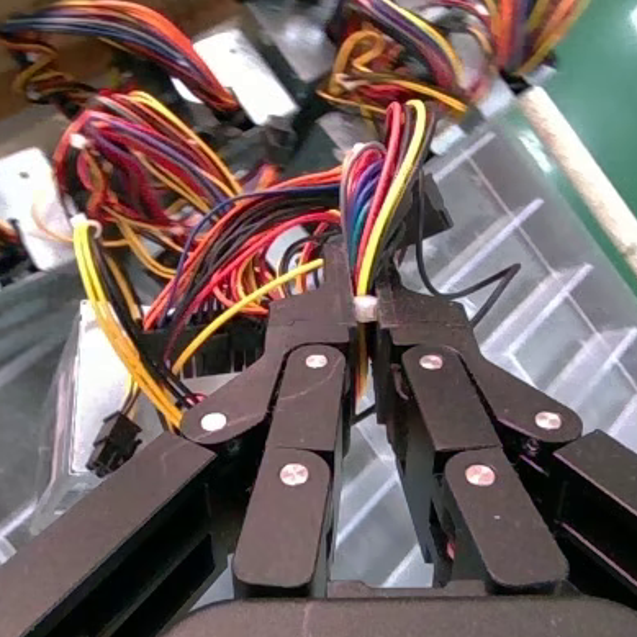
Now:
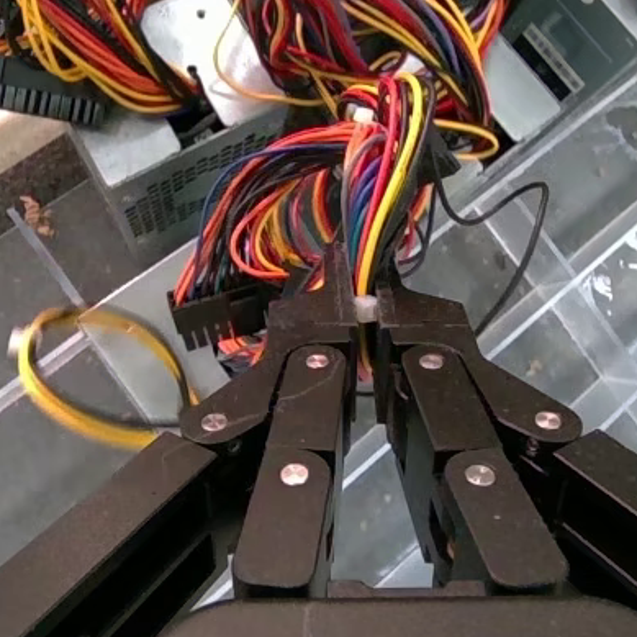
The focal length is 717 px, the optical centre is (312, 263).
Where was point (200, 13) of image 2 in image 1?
[23, 175]
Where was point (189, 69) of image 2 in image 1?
[10, 222]
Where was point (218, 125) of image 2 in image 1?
[34, 268]
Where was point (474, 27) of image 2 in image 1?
[248, 185]
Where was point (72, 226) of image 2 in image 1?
out of view
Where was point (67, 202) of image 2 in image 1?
out of view
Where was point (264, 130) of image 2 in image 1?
[76, 266]
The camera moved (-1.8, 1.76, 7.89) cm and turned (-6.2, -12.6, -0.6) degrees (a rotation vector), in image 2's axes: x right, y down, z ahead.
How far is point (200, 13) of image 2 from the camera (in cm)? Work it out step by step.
In image 1: (23, 175)
Lens distortion: small
Corrected for the turn = (23, 175) rotated by (6.2, 12.6, 0.6) degrees = (192, 100)
Parallax in y = 100 − 13 = 87 px
Pixels from centre = 100 − 263 = -163 px
Depth = (focal length × move down − pixels from centre × move ahead) / parallax = (717 × 1.76 − (-163) × 7.89) / 87 = (1261.92 − (-1286.07)) / 87 = 2547.99 / 87 = 29.3 cm
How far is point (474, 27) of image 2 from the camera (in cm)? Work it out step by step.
In image 1: (248, 185)
Lens distortion: small
Corrected for the turn = (248, 185) rotated by (6.2, 12.6, 0.6) degrees = (408, 105)
Parallax in y = 105 − 27 = 78 px
Pixels from centre = 105 − 263 = -158 px
Depth = (focal length × move down − pixels from centre × move ahead) / parallax = (717 × 1.76 − (-158) × 7.89) / 78 = (1261.92 − (-1246.62)) / 78 = 2508.54 / 78 = 32.2 cm
